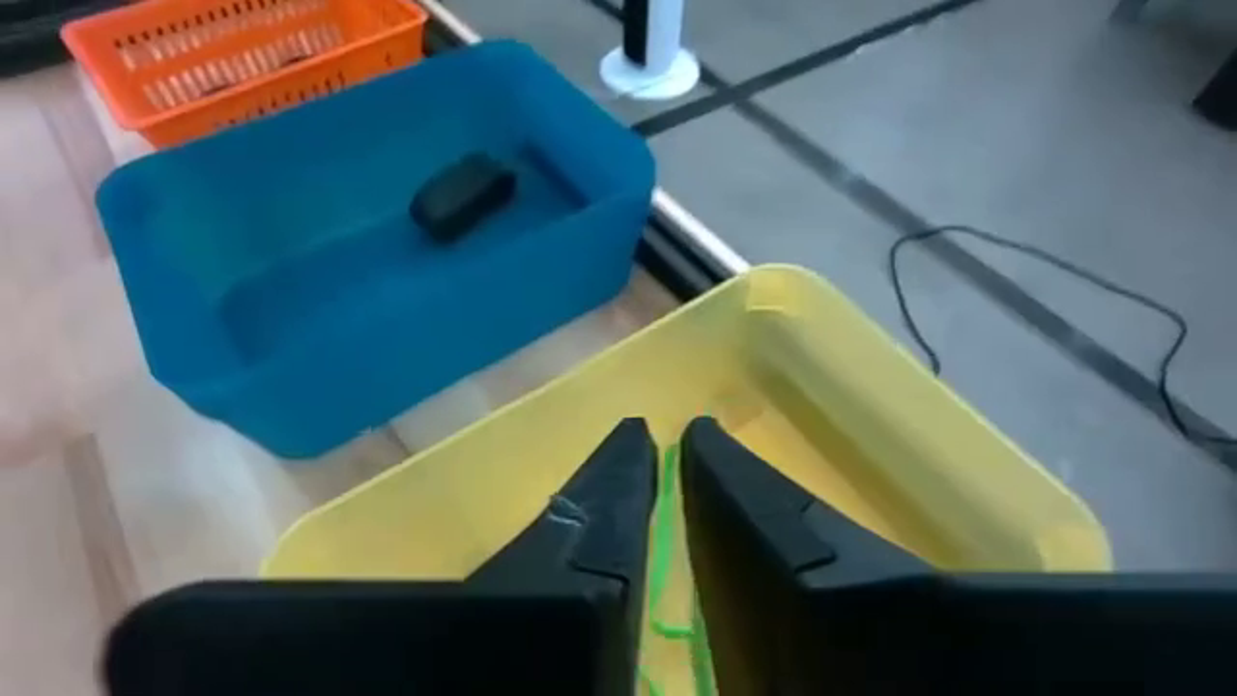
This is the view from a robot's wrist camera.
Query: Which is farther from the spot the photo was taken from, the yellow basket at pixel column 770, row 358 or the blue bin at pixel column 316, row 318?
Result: blue bin
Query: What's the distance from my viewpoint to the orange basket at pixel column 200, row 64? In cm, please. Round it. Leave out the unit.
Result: 36
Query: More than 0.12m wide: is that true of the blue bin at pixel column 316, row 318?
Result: yep
